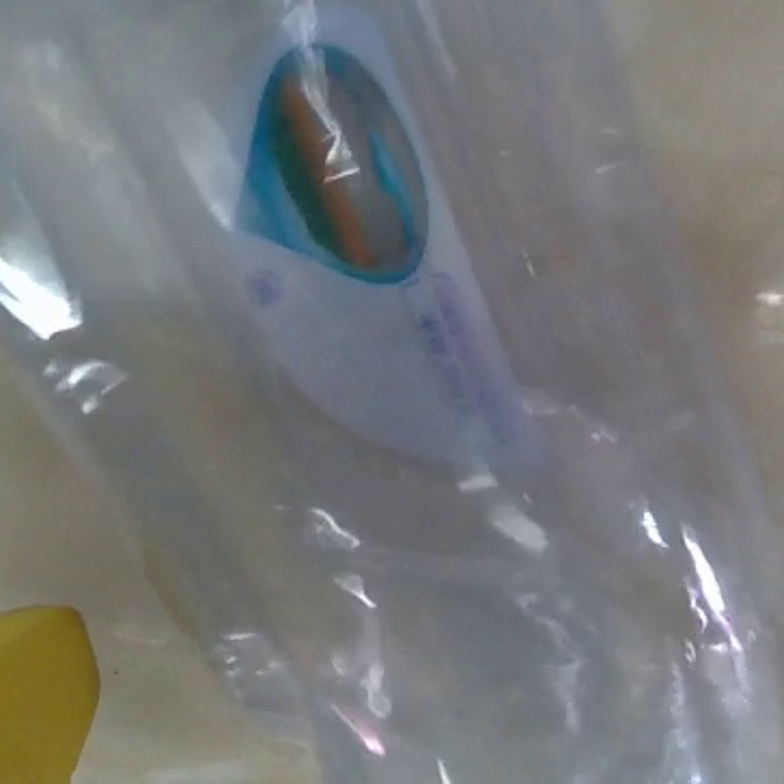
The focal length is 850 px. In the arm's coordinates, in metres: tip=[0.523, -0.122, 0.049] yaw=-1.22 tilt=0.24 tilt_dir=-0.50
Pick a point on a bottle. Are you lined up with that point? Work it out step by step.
Bottle: pixel (248, 108)
Spot straight below the gripper: (479, 533)
Error right in the picture ~ -0.027 m
Error up in the picture ~ 0.058 m
Picture right, in the arm's axes = (cos(yaw), sin(yaw)) = (cos(-1.22), sin(-1.22)) = (0.344, -0.939)
Picture up, in the arm's axes = (-sin(yaw), cos(yaw)) = (0.939, 0.344)
Move = error right * picture right + error up * picture up = -0.027 * (0.344, -0.939) + 0.058 * (0.939, 0.344) = (0.045, 0.045) m
Goal = tip + move = (0.523, -0.122) + (0.045, 0.045) = (0.568, -0.077) m
Distance to move = sqrt(0.045**2 + 0.045**2) = 0.064 m
Lined up (within 0.02 m)? 0.064 >= 0.02, so no
